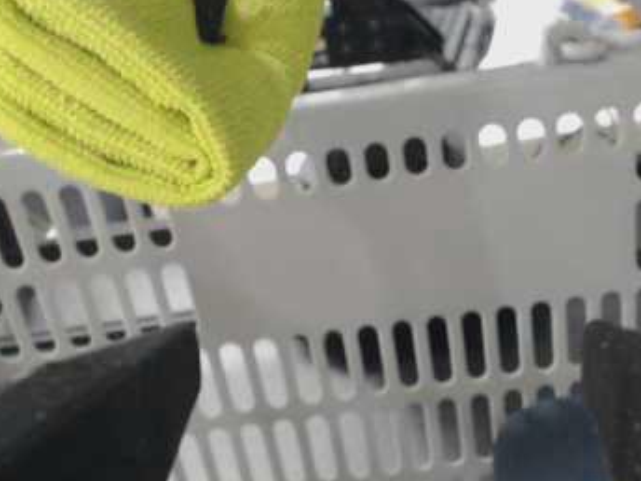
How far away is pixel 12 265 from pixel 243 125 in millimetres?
216

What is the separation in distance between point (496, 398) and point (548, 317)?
1.39 inches

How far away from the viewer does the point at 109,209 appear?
400 millimetres

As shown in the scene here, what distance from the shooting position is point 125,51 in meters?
0.219

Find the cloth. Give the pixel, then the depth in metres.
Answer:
(123,38), 0.218 metres

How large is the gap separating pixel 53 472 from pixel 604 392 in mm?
69

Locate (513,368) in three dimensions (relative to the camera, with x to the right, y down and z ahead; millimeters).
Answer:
(67, 44, 418)

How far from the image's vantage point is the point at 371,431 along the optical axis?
0.428 meters

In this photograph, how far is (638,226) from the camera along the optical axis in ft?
1.305

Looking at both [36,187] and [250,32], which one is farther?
[36,187]

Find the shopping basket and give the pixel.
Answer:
[524, 269]

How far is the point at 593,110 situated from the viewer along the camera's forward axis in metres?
0.383

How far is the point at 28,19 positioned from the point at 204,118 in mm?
37

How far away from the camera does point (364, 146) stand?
0.388 m

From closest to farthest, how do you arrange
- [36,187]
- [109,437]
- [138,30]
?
[109,437], [138,30], [36,187]

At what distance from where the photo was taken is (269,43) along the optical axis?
0.238 metres

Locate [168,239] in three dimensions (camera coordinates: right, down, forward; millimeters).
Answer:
(-52, 0, 415)

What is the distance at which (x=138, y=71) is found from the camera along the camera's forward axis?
22.1 cm

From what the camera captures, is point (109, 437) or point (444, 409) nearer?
point (109, 437)
